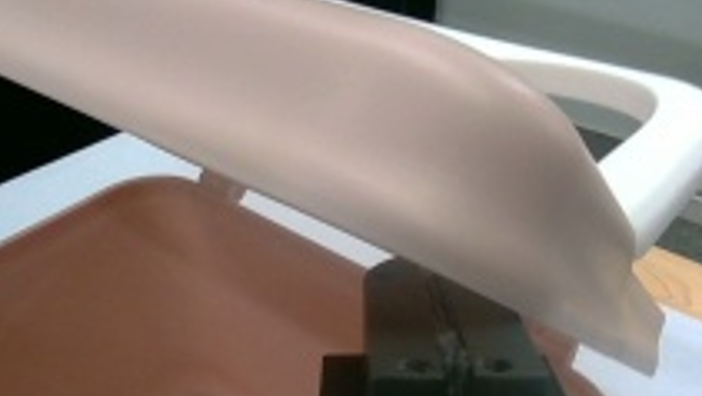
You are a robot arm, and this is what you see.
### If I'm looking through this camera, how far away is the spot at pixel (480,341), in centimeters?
8.3 cm

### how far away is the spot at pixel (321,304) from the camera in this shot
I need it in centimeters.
27.5 cm

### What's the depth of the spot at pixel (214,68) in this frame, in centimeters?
9.3 cm

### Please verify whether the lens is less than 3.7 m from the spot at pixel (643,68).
yes

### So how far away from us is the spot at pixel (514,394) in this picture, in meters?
0.075 m

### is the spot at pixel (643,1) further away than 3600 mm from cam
no

